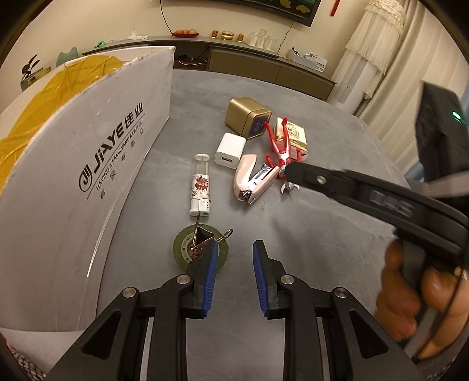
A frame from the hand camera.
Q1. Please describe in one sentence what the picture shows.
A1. The picture shows several small objects and a large box on a table, with dark gripper jaws in the foreground, a person's hand at the right and a long piece of furniture in the background.

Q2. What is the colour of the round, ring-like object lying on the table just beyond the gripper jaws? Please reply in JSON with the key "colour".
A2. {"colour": "green"}

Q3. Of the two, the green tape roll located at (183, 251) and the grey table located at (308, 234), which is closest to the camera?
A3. green tape roll

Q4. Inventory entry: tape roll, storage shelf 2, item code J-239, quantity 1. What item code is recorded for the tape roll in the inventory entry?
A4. The recorded item code is J-239.

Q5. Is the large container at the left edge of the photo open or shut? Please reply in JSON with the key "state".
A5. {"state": "open"}

